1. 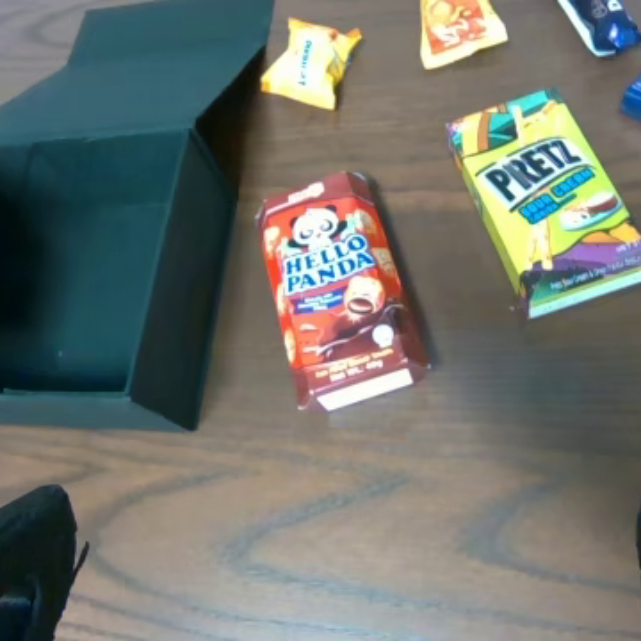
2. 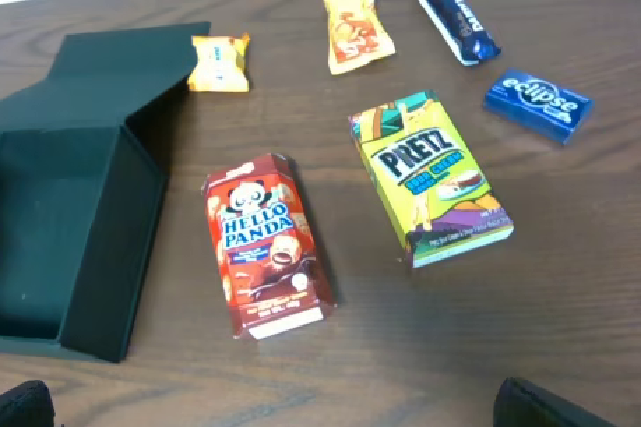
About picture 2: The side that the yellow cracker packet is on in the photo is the left.
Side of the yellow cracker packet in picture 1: right.
